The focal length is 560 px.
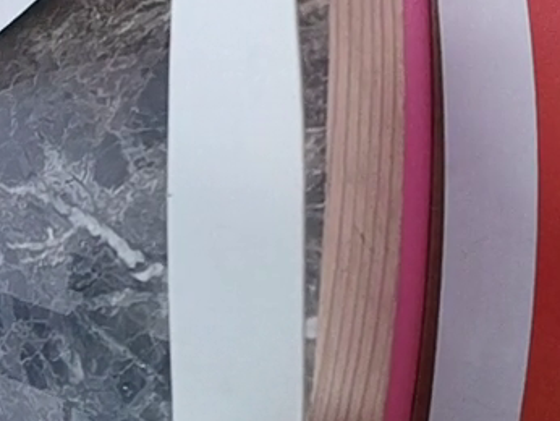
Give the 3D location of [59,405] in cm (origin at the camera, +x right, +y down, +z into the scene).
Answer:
(-7.5, 6.7, 17.2)

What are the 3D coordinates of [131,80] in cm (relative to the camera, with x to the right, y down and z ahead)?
(-4.2, -3.8, 15.5)

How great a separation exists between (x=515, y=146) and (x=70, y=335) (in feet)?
0.47

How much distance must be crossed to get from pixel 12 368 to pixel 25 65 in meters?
0.12

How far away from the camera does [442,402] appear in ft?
0.31

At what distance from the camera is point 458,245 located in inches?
3.75

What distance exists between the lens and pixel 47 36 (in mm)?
185

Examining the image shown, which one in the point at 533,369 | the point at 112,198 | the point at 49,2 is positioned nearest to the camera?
the point at 533,369

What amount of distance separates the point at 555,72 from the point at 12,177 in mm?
185

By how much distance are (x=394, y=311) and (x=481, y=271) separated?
0.02 m

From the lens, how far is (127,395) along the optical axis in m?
0.15

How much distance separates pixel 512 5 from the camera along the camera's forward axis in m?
0.09

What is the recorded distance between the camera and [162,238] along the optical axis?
14.5cm

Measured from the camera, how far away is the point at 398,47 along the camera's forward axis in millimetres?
89

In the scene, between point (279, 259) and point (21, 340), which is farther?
point (21, 340)

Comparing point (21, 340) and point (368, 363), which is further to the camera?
point (21, 340)

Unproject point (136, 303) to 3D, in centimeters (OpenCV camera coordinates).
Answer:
(-4.0, 2.6, 15.0)

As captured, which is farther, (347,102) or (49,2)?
(49,2)

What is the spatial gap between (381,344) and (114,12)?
131 mm

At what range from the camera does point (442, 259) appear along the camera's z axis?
0.316 ft

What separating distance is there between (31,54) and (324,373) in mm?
166

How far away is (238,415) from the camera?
0.09 meters

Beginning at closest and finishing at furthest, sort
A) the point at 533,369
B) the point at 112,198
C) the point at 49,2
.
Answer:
the point at 533,369
the point at 112,198
the point at 49,2
